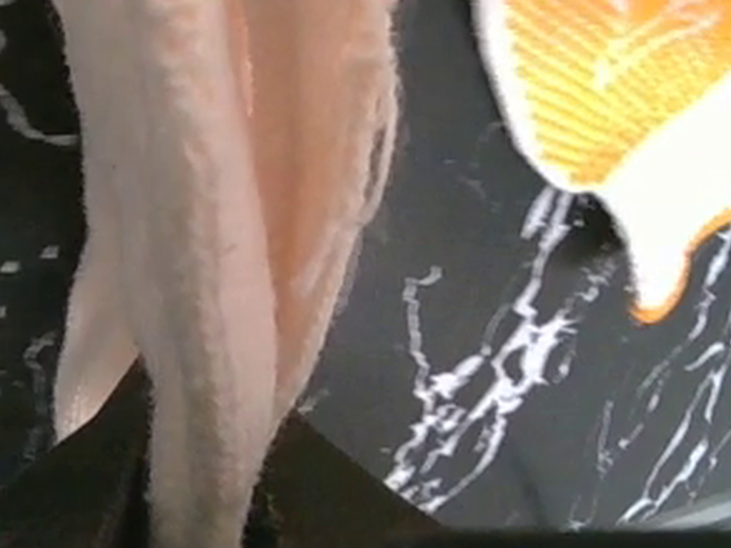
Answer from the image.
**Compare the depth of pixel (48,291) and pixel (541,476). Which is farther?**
From the camera's viewpoint, the farther of pixel (48,291) and pixel (541,476) is pixel (541,476).

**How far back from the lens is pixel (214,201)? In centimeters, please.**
The distance from the camera to pixel (214,201) is 8.6 cm.

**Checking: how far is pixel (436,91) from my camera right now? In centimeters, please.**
Pixel (436,91) appears at a camera distance of 23.2 cm.

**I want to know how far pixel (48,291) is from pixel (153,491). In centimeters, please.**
Going straight from pixel (48,291) to pixel (153,491) covers 11.1 cm.

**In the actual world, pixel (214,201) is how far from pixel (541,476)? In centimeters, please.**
distance from pixel (214,201) to pixel (541,476) is roughly 29.3 cm

